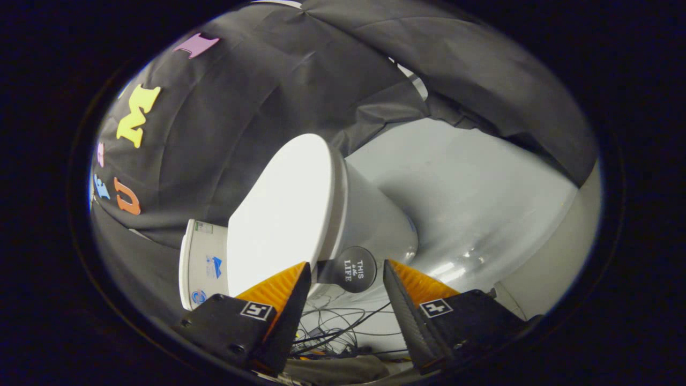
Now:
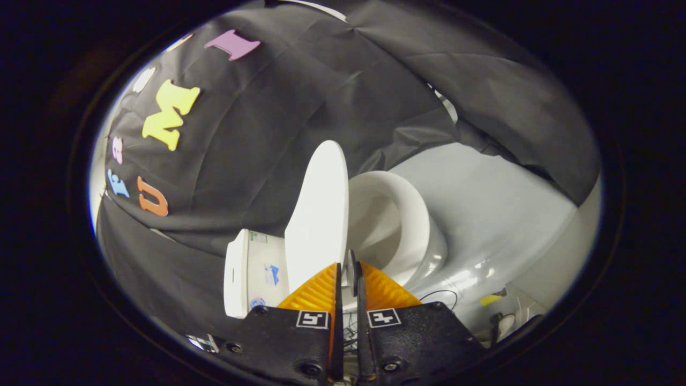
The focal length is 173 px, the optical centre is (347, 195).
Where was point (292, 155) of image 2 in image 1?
[247, 142]
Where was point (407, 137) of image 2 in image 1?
[370, 115]
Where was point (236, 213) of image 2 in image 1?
[199, 206]
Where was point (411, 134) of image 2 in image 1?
[374, 111]
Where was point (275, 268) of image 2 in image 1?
[218, 260]
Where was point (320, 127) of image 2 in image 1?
[275, 111]
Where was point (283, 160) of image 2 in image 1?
[239, 148]
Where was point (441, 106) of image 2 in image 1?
[408, 81]
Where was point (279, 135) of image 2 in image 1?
[233, 122]
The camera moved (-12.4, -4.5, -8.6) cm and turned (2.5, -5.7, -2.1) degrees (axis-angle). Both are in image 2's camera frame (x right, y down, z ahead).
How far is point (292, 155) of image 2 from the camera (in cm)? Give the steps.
In image 1: (247, 142)
Lens distortion: too large to triangulate
Depth by eye ≈ 86.7 cm
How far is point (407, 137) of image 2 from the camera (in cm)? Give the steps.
In image 1: (370, 115)
Lens distortion: too large to triangulate
Depth by eye ≈ 85.2 cm
